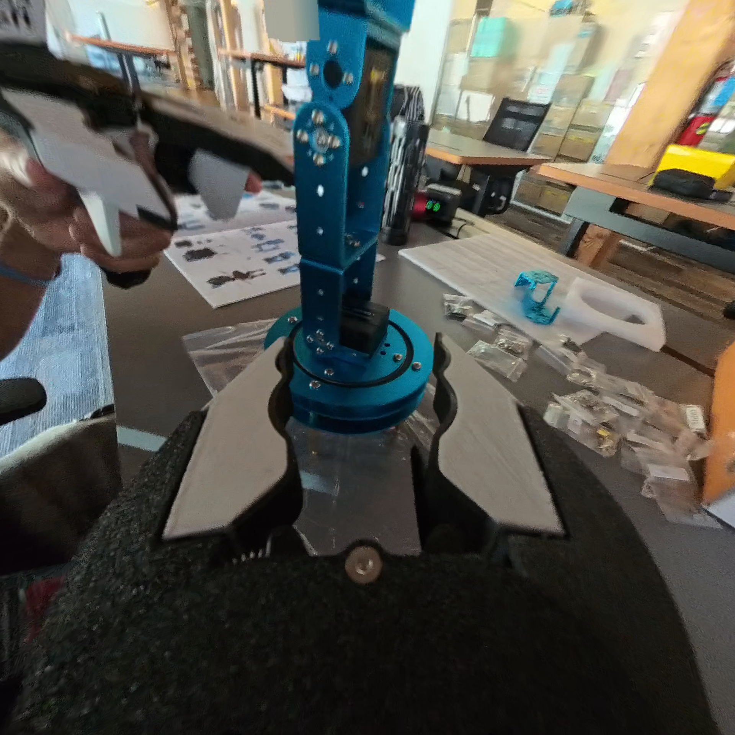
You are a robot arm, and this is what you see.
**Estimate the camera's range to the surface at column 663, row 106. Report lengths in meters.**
1.7m

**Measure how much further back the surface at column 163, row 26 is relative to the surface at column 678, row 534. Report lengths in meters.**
4.4m

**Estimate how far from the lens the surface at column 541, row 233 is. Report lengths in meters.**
3.3m

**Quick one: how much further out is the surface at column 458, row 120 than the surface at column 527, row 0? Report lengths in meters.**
1.0m

